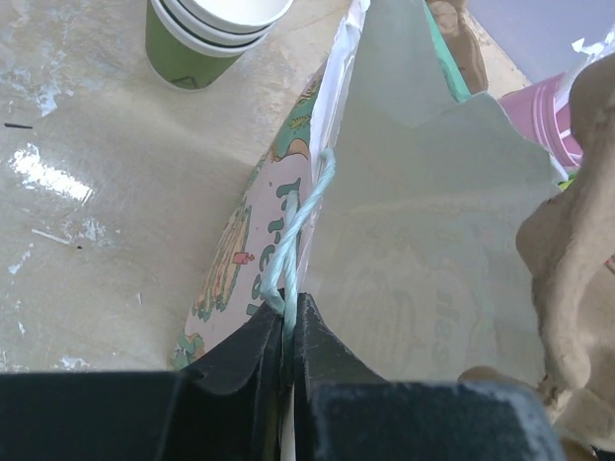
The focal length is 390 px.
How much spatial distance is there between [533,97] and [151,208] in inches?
15.73

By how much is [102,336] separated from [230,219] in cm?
14.1

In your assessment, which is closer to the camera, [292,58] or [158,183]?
[158,183]

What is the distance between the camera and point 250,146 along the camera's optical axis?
384mm

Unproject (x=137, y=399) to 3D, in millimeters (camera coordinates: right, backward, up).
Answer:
(-14, -32, -14)

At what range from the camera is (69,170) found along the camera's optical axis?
30.7cm

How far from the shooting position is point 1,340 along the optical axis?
278 mm

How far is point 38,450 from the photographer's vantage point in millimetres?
29

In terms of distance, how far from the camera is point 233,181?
373 millimetres

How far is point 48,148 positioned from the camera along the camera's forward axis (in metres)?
0.301

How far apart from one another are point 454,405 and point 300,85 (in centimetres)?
42.3

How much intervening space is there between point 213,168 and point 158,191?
5.5cm

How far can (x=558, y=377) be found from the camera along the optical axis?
9.5cm

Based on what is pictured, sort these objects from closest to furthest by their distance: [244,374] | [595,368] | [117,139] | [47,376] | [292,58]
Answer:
1. [47,376]
2. [244,374]
3. [595,368]
4. [117,139]
5. [292,58]

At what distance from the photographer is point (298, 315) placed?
114mm

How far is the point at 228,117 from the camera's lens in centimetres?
37.5

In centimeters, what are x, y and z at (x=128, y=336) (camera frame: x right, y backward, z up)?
(-14.8, -31.8, -8.8)

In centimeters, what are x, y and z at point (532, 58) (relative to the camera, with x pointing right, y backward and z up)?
(36.0, -60.7, 27.5)

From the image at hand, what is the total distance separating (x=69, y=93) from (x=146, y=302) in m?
0.181

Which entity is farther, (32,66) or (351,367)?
(32,66)

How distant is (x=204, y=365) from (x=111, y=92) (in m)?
0.322

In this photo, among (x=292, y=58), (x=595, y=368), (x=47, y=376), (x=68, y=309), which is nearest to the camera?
(x=47, y=376)

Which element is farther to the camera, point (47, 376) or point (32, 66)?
point (32, 66)
